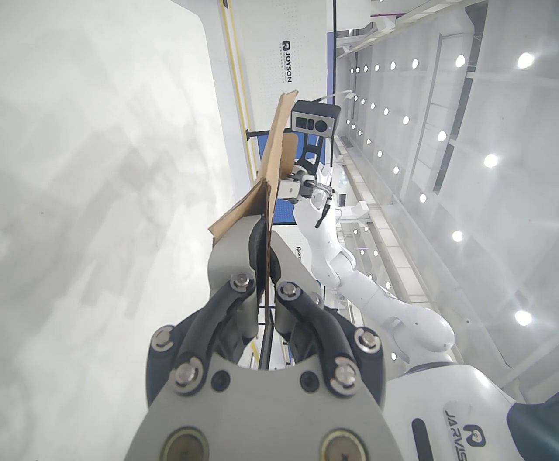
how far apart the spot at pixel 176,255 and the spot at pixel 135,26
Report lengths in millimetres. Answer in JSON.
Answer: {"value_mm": 305}
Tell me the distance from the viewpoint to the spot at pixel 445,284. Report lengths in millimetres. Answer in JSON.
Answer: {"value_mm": 4208}
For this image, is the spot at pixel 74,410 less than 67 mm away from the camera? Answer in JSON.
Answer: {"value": false}
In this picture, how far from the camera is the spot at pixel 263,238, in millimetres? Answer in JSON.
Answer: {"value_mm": 117}
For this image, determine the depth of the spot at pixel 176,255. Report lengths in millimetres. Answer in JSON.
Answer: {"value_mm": 336}
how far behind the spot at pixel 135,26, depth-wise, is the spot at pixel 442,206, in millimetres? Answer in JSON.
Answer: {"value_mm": 4021}
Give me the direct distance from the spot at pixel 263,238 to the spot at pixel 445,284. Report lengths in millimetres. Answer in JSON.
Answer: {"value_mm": 5646}
